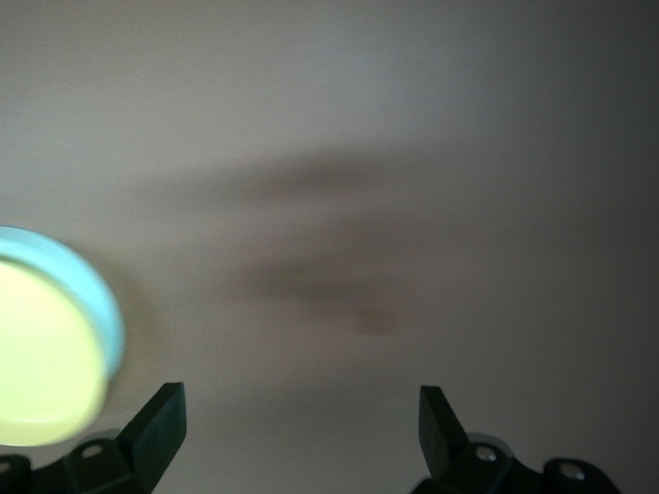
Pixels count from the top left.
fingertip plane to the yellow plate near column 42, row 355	7 in
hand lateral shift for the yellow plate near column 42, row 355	10 in left
